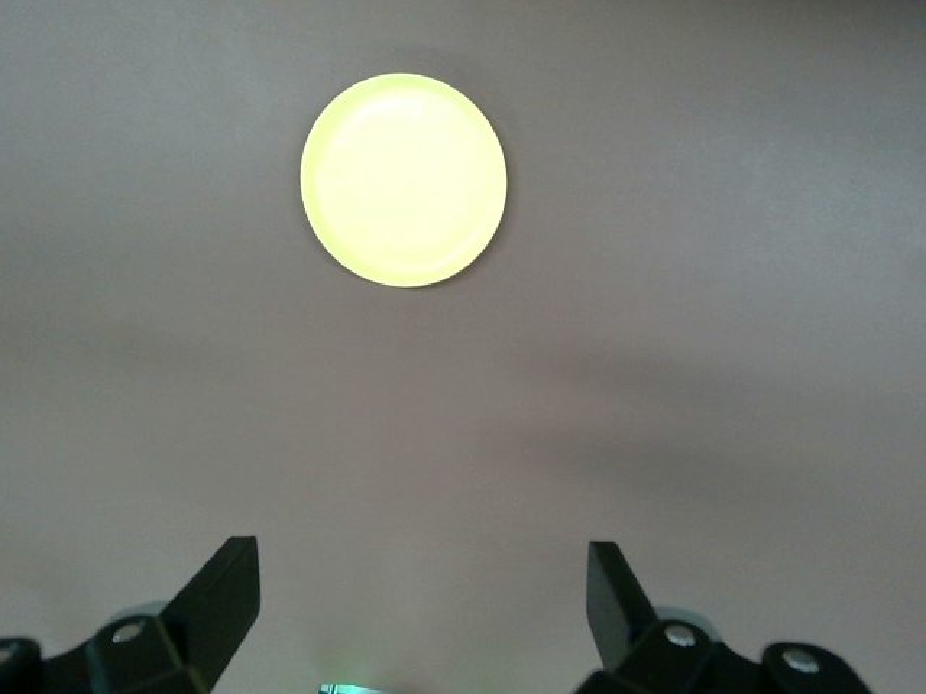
Input: Sideways, where's the yellow plate at pixel [402, 177] compared to the fingertips? Roughly is fine.
Output: left 0.04 meters
Input: camera to the yellow plate at pixel [402, 177] distance pls
Roughly is fine.
Output: 0.51 meters
Input: To get the yellow plate at pixel [402, 177] straight ahead of the gripper, up or down in its camera view?
Output: up
